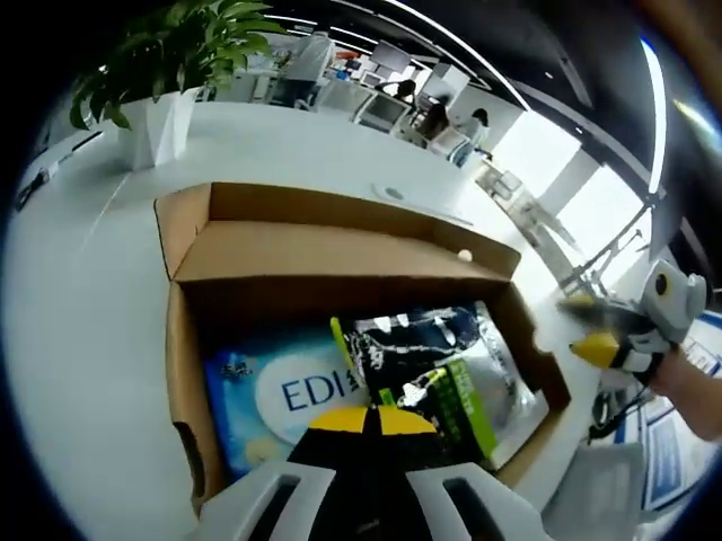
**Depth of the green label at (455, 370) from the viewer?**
About 148 millimeters

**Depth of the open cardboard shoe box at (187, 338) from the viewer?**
About 85 millimeters

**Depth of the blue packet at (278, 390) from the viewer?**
About 124 millimeters

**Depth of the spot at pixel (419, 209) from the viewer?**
About 453 millimeters

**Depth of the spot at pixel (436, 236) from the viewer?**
About 333 millimeters

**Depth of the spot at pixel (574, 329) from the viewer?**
About 539 millimeters

